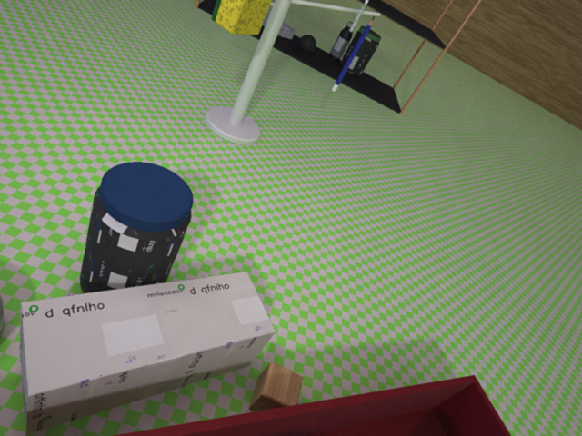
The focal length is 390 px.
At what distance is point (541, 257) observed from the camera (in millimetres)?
954

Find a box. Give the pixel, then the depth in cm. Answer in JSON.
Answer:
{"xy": [135, 343], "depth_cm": 29.7}

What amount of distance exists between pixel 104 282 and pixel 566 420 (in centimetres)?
65.4

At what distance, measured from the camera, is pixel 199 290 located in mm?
357

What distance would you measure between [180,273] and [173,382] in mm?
137

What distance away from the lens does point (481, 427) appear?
0.412m

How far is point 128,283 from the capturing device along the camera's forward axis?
1.142ft

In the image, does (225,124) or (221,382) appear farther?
(225,124)

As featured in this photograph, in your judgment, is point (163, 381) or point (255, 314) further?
point (255, 314)

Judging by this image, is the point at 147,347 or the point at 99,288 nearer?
the point at 147,347

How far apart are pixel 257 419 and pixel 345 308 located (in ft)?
0.841

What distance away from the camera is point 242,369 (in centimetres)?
39.8

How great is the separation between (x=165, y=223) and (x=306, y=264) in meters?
0.279

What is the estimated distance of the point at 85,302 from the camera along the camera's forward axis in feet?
0.994

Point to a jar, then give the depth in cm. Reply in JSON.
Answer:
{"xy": [135, 227], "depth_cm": 30.7}

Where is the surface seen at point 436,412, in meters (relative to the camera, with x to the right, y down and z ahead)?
(0.175, 0.233, 0.461)

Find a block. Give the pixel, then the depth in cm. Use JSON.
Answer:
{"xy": [275, 389], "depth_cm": 35.9}

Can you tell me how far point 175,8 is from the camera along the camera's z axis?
3.514 ft

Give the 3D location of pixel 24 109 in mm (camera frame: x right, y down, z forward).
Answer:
(-366, -149, 528)

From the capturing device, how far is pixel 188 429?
0.267 m
